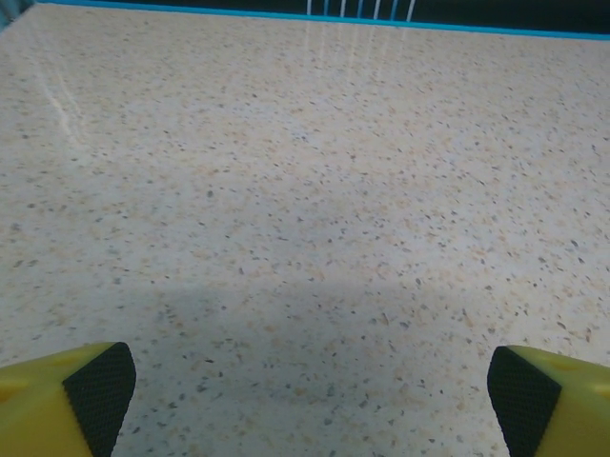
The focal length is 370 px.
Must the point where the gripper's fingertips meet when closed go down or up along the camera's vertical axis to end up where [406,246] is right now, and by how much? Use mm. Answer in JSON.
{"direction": "up", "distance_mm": 24}

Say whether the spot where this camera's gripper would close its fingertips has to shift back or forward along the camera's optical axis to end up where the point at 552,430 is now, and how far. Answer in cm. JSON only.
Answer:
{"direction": "back", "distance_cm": 2.2}

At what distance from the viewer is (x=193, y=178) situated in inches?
8.99

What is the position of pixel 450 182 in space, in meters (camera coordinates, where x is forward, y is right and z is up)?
(0.236, 0.093, 0.029)

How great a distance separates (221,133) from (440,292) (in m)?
0.174

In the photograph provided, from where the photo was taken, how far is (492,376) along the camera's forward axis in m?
0.093

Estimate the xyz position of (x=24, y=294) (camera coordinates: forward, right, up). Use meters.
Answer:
(0.175, -0.134, -0.032)

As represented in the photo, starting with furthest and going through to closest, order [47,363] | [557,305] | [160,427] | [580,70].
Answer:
[580,70] > [557,305] > [160,427] > [47,363]

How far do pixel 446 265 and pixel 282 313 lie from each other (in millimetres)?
91

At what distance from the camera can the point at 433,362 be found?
164 mm

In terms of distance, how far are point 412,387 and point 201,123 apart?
214 mm

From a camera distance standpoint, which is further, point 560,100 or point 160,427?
point 560,100

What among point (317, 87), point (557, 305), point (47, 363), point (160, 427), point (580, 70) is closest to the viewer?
point (47, 363)

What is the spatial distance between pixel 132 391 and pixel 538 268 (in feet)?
0.654

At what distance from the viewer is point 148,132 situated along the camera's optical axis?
0.834ft

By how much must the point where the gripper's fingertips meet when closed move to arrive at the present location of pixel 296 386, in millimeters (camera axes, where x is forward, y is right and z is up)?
(62, -5, -32)

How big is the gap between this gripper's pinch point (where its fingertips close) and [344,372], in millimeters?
74

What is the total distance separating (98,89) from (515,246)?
0.311m

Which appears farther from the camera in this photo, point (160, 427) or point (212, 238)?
point (212, 238)

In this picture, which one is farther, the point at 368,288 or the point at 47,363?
the point at 368,288

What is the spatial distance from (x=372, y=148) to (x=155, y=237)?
5.90 inches

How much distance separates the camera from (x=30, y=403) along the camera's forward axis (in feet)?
0.211

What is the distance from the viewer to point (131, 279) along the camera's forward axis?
0.183m

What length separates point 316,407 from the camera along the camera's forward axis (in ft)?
0.493

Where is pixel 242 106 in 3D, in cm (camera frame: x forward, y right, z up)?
(27.8, -4.7, 9.2)

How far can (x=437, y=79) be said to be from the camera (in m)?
0.314

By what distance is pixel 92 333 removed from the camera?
0.165m
